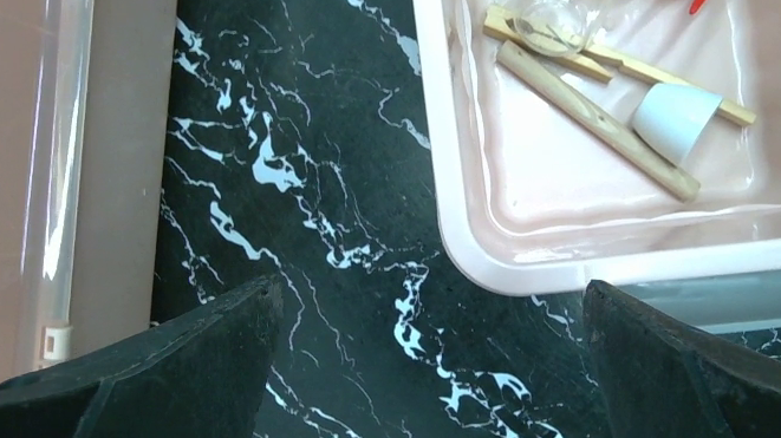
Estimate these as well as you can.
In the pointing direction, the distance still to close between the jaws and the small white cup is 151 millimeters.
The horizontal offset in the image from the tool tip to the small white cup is 136 millimeters right.
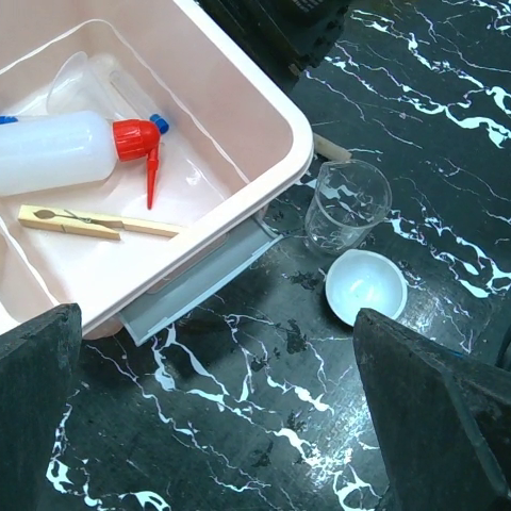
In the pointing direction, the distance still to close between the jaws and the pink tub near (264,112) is 174 millimeters.
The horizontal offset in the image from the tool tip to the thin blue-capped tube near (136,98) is 80 millimeters left.
